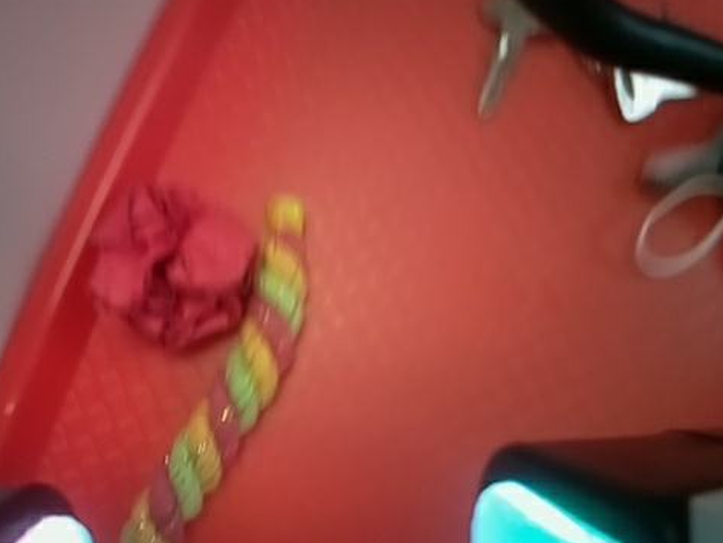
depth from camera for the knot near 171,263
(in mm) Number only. 148
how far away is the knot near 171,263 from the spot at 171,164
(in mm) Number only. 37
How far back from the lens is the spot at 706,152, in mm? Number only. 180
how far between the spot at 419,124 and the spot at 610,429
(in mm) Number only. 116
